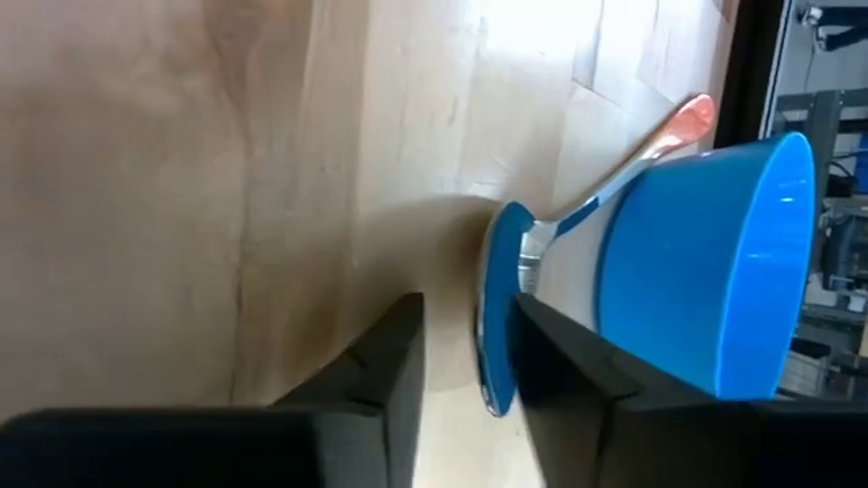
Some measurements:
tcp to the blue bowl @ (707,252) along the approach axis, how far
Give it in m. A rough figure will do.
0.03 m ahead.
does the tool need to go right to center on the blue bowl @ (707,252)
Yes
